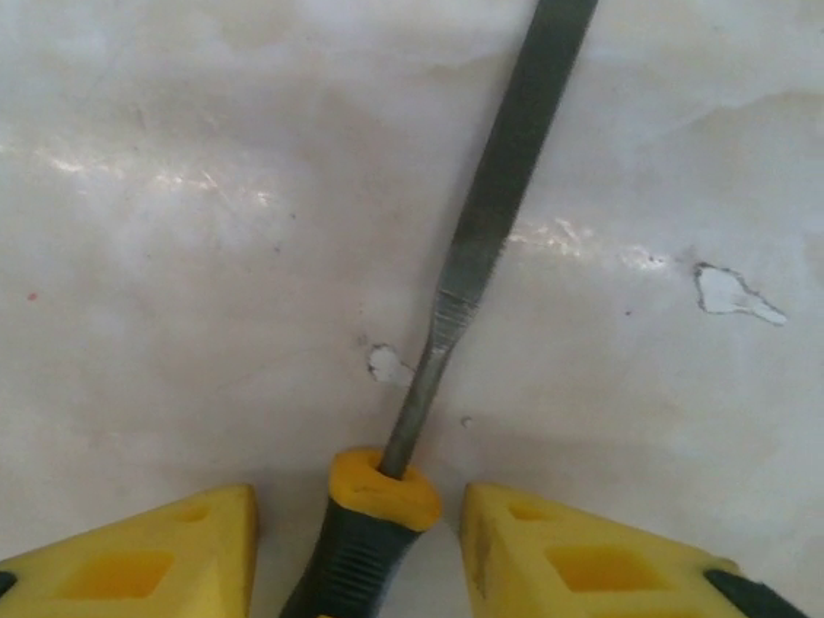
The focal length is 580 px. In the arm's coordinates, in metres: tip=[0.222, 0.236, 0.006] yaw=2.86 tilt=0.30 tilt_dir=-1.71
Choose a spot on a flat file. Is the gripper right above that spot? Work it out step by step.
Flat file: pixel (511, 145)
Going straight down, the gripper lands at: (361, 512)
Gap right in the image ≈ 0.022 m
Gap up in the image ≈ 0.058 m
Image right, in the arm's axes = (cos(yaw), sin(yaw)) = (cos(2.86), sin(2.86)) = (-0.961, 0.278)
Image up, in the arm's axes = (-sin(yaw), cos(yaw)) = (-0.278, -0.961)
Move = gap right · image right + gap up · image up = 0.022 · (-0.961, 0.278) + 0.058 · (-0.278, -0.961) = (-0.037, -0.050) m
Target = tip + move = (0.222, 0.236) + (-0.037, -0.050) = (0.185, 0.186) m
Length of the move = √((-0.037)² + (-0.050)²) = 0.062 m
Lined up (within 0.02 m)? 0.062 ≥ 0.02, so no
